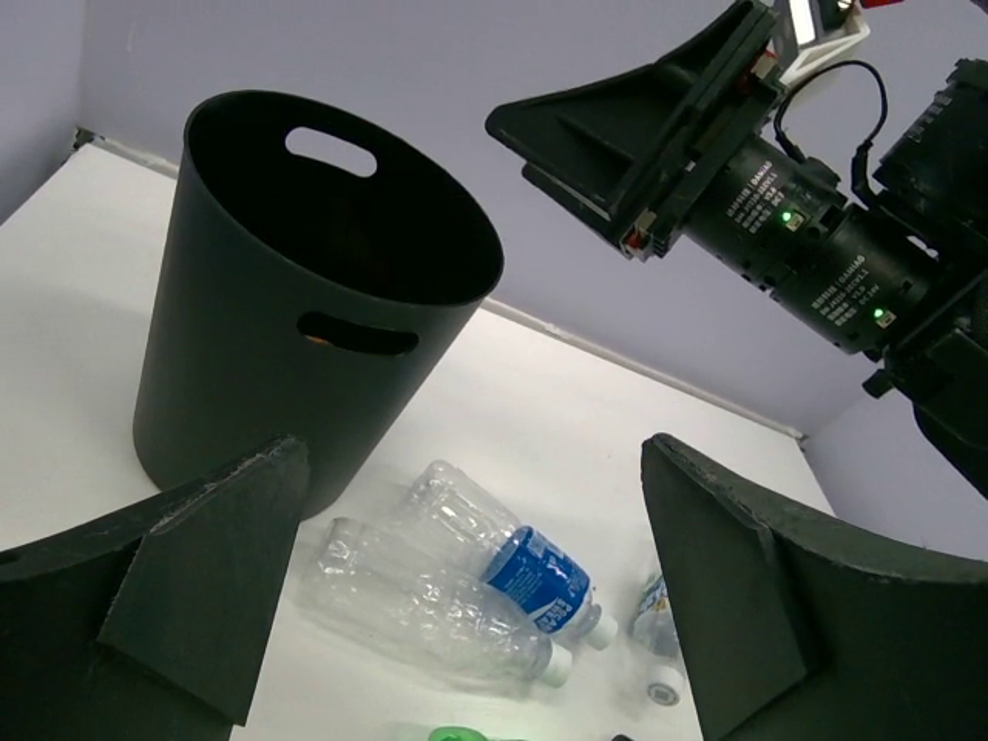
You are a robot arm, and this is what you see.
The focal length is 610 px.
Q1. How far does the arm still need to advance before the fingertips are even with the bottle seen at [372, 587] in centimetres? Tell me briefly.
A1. 8.0 cm.

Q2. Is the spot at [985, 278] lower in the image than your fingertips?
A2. No.

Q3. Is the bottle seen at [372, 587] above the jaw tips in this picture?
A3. No.

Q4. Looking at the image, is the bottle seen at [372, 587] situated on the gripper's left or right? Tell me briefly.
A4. Left for the bottle seen at [372, 587].

